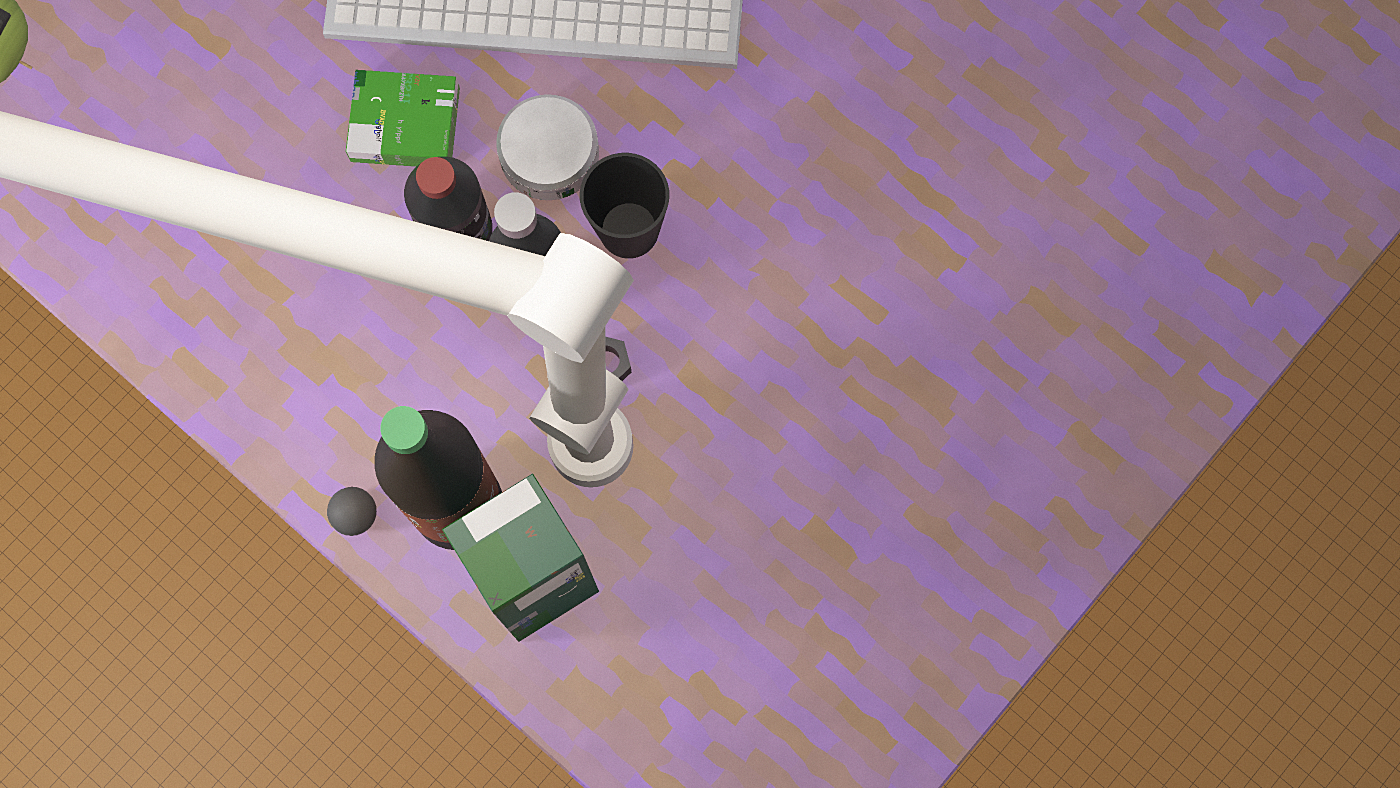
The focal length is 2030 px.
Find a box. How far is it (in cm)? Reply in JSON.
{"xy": [401, 117], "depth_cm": 171.8}
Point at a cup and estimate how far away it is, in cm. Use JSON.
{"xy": [625, 203], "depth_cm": 172.4}
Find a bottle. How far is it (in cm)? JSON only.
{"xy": [448, 197], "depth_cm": 160.6}
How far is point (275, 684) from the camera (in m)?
2.284
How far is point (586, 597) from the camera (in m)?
1.641
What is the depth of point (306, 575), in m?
2.312
